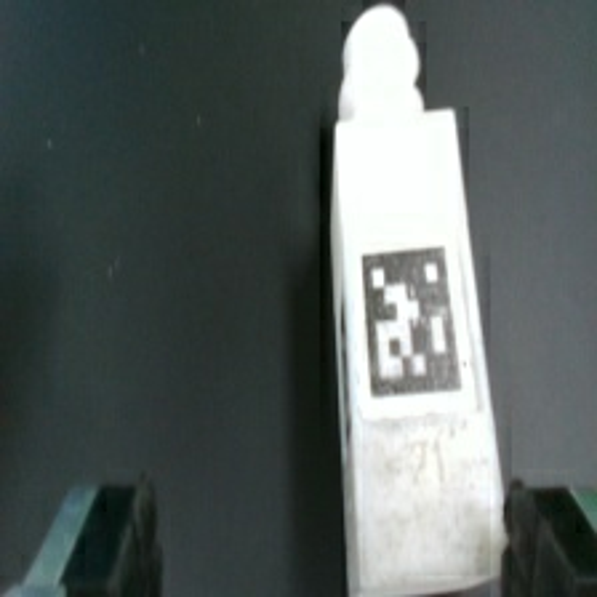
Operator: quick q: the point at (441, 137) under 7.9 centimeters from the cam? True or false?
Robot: false
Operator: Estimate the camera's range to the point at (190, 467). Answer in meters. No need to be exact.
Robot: Close to 0.12 meters.
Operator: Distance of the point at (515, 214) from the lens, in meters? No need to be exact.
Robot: The point at (515, 214) sits about 0.13 meters away.
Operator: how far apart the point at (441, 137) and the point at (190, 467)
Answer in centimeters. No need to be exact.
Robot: Approximately 8 centimeters.
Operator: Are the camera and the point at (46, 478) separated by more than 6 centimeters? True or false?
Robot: true
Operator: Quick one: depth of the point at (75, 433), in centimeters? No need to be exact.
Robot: That's 12 centimeters.
